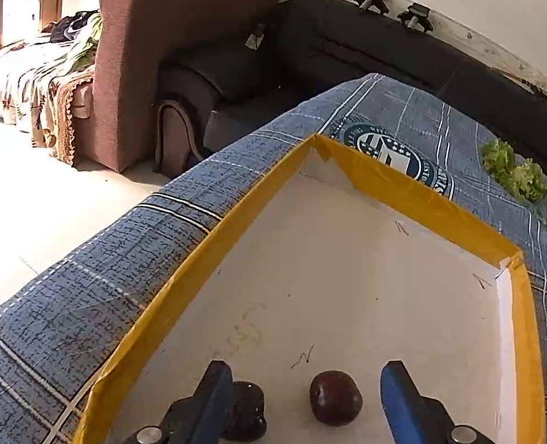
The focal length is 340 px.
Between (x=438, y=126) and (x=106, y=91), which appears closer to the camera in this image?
(x=438, y=126)

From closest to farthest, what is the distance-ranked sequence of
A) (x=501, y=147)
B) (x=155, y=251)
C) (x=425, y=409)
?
(x=425, y=409), (x=155, y=251), (x=501, y=147)

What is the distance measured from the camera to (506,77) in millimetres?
1207

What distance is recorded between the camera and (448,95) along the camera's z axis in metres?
1.261

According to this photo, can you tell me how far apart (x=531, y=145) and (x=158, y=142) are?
1.620 meters

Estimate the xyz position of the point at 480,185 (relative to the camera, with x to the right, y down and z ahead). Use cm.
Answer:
(28.8, -6.3, 41.8)

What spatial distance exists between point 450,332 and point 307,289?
0.115 metres

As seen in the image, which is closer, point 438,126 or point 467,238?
point 467,238

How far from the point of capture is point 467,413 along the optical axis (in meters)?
0.170

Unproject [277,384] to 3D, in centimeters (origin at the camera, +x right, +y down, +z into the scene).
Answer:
(0.1, 8.4, 16.4)

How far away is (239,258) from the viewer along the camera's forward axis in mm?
215

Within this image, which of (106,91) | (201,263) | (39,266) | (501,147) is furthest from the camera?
(106,91)

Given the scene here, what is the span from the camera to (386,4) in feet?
4.449

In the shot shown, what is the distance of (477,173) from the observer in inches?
17.03

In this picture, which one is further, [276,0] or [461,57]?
[276,0]

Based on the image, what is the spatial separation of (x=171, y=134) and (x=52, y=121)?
61.7 cm

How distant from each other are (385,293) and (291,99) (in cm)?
125.7

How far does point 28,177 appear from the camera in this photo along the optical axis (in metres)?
1.284

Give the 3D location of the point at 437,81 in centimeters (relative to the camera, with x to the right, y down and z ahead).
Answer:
(67.6, -63.4, 126.6)

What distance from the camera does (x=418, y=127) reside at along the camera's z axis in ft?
1.631

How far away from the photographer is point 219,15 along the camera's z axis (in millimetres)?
1236

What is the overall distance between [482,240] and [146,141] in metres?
1.386

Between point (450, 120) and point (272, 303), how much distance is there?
1.842 ft
